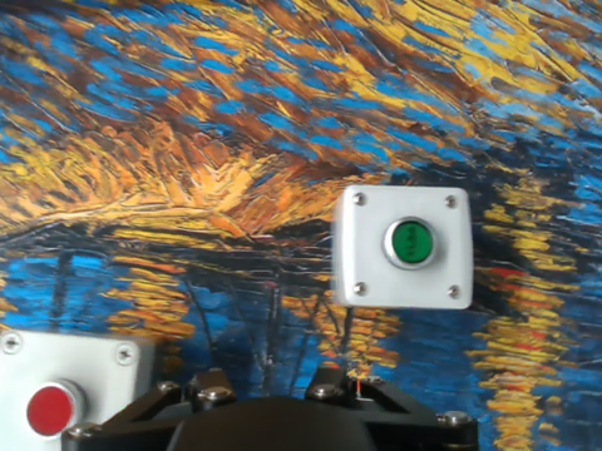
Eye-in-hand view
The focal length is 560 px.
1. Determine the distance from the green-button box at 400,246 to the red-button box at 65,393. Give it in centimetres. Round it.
19 centimetres
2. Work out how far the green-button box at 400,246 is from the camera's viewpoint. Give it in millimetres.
314 millimetres
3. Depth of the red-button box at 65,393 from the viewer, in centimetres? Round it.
28 centimetres
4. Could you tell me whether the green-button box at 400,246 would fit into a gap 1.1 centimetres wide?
no
